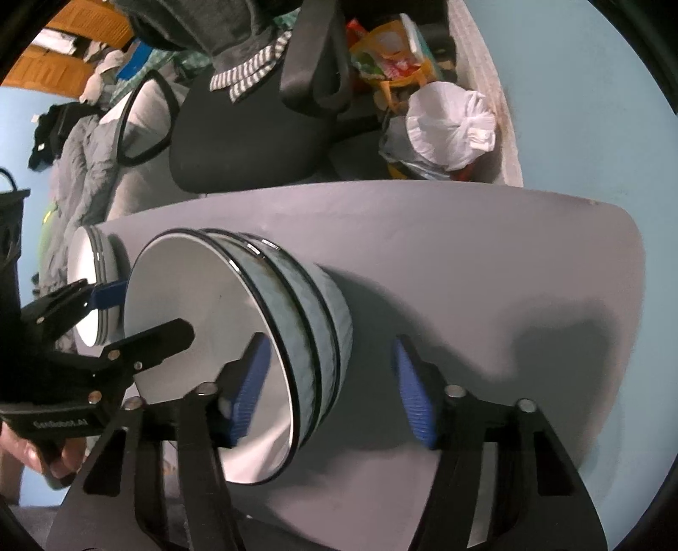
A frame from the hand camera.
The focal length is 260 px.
please estimate depth for the spot at pixel (x=180, y=257)
Report lengths in centimeters. Reply in plain English. Looks like 10.7cm.
please estimate depth for the spot at pixel (x=403, y=120)
Report lengths in centimeters. Reply in plain English. Looks like 48.6cm.
please estimate depth for the spot at pixel (x=344, y=62)
Report lengths in centimeters. Reply in plain English. Looks like 34.4cm.
please estimate depth for the spot at pixel (x=542, y=188)
Report lengths in centimeters. Reply in plain English. Looks like 24.8cm.
please estimate depth for the spot at pixel (x=253, y=271)
Report lengths in centimeters. Reply in plain English. Looks like 7.7cm.
